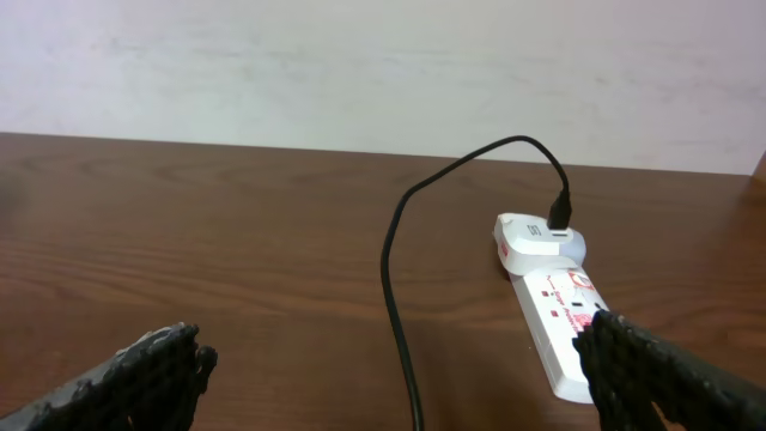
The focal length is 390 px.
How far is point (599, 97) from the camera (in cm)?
55.8
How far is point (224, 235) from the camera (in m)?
0.413
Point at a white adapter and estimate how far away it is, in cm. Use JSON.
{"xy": [541, 253], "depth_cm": 34.9}
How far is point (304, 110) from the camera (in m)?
0.584
